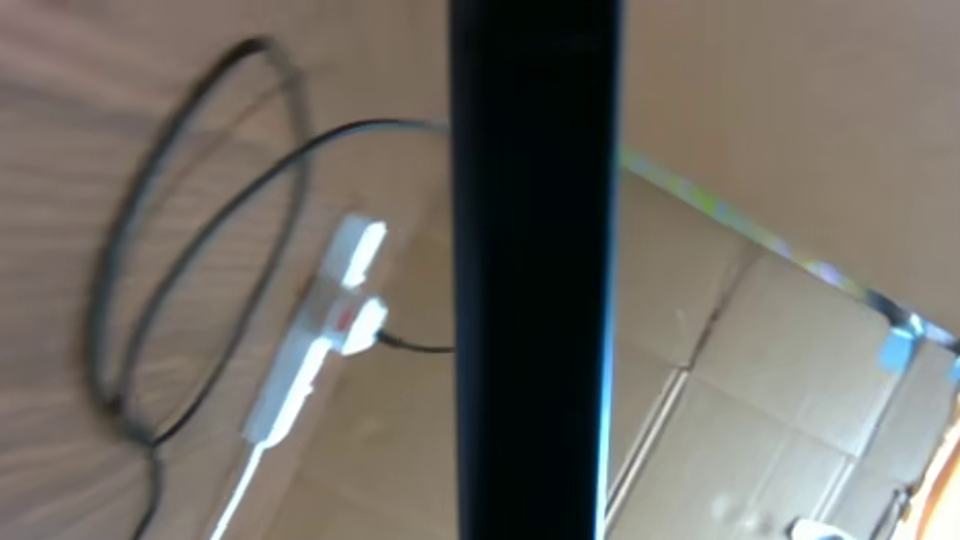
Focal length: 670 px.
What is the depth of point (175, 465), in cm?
42.4
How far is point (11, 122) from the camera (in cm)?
17.0
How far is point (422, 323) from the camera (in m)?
0.951
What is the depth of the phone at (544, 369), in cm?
5.3
